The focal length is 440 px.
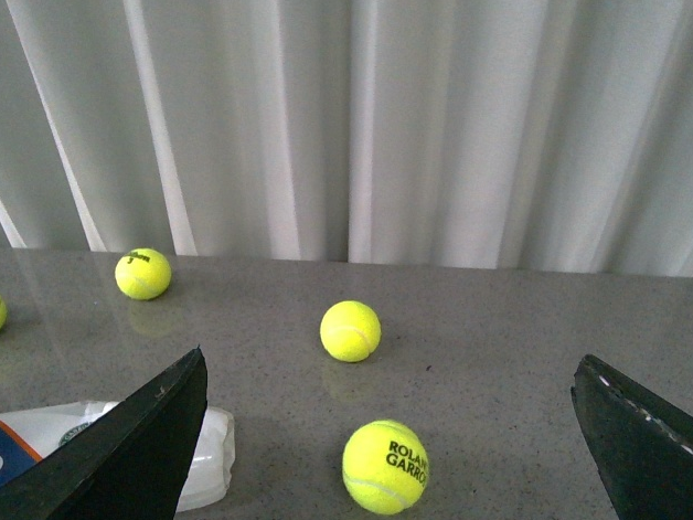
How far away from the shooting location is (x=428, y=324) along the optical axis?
56.3 centimetres

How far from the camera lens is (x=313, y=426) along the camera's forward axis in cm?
42.1

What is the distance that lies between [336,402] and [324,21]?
1.478 ft

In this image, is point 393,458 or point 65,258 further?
point 65,258

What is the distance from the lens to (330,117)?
609 millimetres

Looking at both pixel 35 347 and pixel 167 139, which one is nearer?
pixel 35 347

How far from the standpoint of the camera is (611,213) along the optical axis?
62.6cm

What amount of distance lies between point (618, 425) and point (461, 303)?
53.3cm

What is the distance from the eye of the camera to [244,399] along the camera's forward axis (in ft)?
1.48

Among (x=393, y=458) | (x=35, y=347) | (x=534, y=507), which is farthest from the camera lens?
(x=35, y=347)

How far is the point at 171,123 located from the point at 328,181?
0.23 m

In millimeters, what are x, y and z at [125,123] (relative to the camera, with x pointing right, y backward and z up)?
(-321, -637, 199)

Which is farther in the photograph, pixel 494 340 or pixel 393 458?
pixel 494 340

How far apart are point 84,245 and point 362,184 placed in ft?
1.62

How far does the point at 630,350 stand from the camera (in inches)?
20.47

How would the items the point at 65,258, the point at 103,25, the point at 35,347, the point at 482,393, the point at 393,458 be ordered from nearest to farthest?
the point at 393,458 → the point at 482,393 → the point at 35,347 → the point at 103,25 → the point at 65,258

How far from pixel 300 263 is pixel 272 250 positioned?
0.190 ft

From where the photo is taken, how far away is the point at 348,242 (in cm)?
71.5

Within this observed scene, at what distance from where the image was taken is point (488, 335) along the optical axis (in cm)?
54.4

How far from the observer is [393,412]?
43.7cm

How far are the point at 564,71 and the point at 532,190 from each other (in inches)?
6.46

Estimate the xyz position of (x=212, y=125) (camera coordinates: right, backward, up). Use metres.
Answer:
(-0.189, -0.622, 0.190)

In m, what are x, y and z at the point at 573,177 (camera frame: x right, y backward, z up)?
(0.322, -0.622, 0.118)
